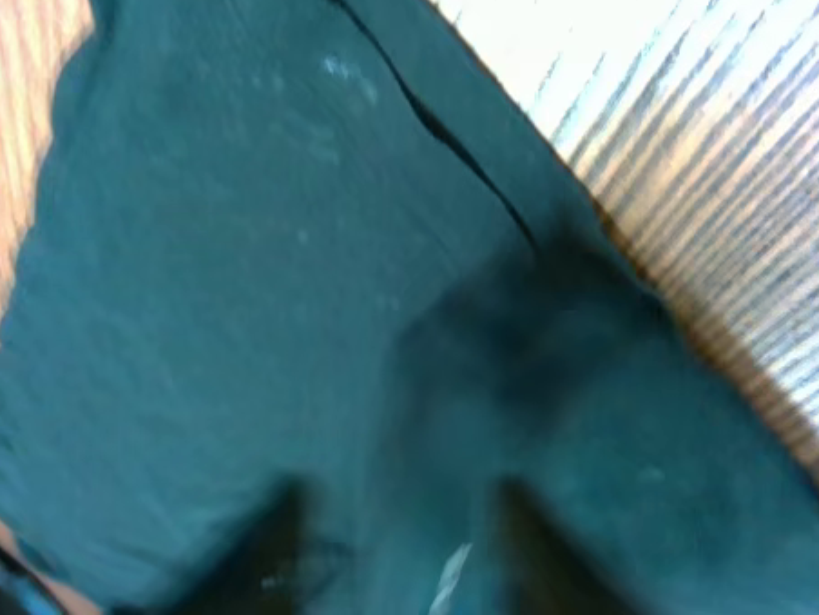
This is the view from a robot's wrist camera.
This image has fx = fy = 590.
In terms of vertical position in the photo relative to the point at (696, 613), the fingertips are further up.
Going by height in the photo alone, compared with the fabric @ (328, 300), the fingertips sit lower.
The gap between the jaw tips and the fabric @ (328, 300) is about 8.5 cm.
